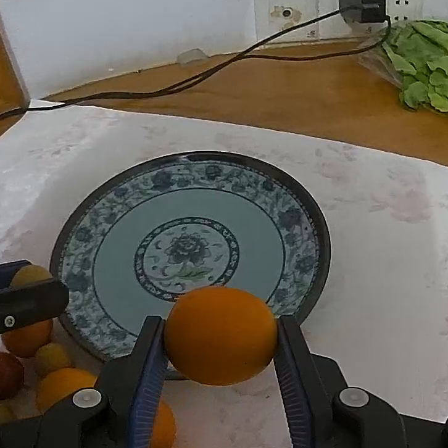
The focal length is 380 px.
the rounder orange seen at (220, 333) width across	3.3 cm
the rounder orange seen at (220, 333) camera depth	10.3 cm
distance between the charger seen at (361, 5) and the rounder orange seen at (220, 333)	43.7 cm
